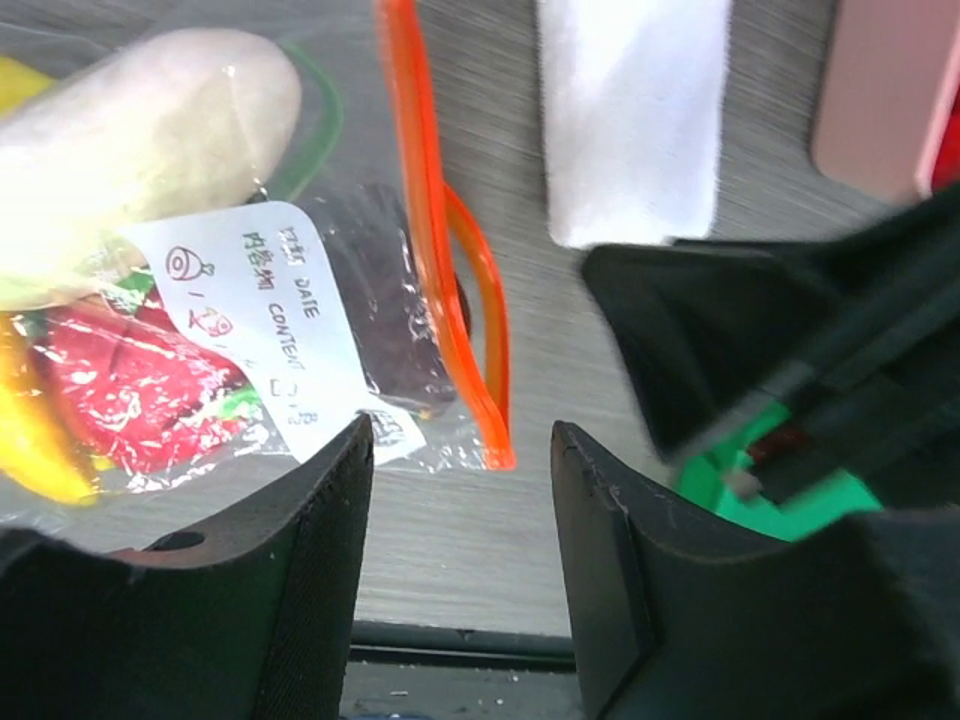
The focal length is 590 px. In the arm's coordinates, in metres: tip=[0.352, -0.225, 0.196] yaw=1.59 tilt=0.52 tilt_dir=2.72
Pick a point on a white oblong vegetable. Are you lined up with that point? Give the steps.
White oblong vegetable: pixel (177, 126)
Going straight down, the gripper lands at: (422, 336)
Offset right in the picture ≈ -0.071 m
Offset up in the picture ≈ 0.070 m
Picture right, in the arm's axes = (cos(yaw), sin(yaw)) = (cos(1.59), sin(1.59)) = (-0.019, 1.000)
Picture up, in the arm's axes = (-sin(yaw), cos(yaw)) = (-1.000, -0.019)
Move = offset right × picture right + offset up × picture up = -0.071 × (-0.019, 1.000) + 0.070 × (-1.000, -0.019) = (-0.069, -0.072) m
New position = tip + move = (0.352, -0.225) + (-0.069, -0.072) = (0.283, -0.297) m
Length of the move = √((-0.069)² + (-0.072)²) = 0.100 m
Lined up (within 0.02 m)? 0.100 ≥ 0.02, so no
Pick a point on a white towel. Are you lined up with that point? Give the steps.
White towel: pixel (635, 68)
Going straight down, the gripper lands at: (422, 336)
Offset right in the picture ≈ 0.098 m
Offset up in the picture ≈ 0.091 m
Picture right, in the arm's axes = (cos(yaw), sin(yaw)) = (cos(1.59), sin(1.59)) = (-0.019, 1.000)
Picture up, in the arm's axes = (-sin(yaw), cos(yaw)) = (-1.000, -0.019)
Move = offset right × picture right + offset up × picture up = 0.098 × (-0.019, 1.000) + 0.091 × (-1.000, -0.019) = (-0.093, 0.096) m
New position = tip + move = (0.352, -0.225) + (-0.093, 0.096) = (0.259, -0.129) m
Length of the move = √((-0.093)² + 0.096²) = 0.134 m
Lined up (within 0.02 m)? 0.134 ≥ 0.02, so no
